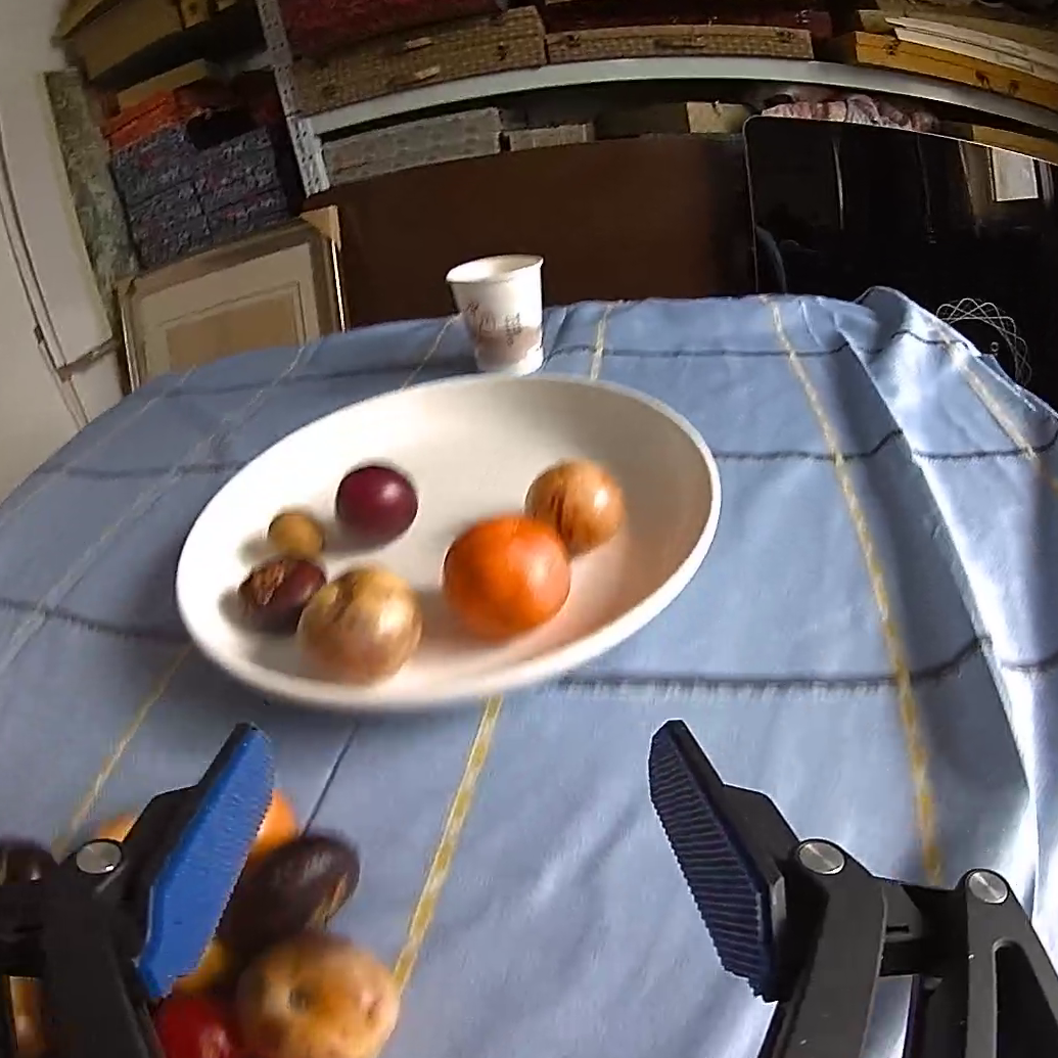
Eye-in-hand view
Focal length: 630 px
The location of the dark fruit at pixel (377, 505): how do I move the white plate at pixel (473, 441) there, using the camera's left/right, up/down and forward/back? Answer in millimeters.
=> left: 47, down: 47, back: 81
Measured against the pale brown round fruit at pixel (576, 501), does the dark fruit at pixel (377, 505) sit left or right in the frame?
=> left
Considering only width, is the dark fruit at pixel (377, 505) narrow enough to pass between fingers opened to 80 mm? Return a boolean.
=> True
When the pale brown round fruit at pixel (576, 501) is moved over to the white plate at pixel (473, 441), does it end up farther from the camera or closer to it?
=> farther
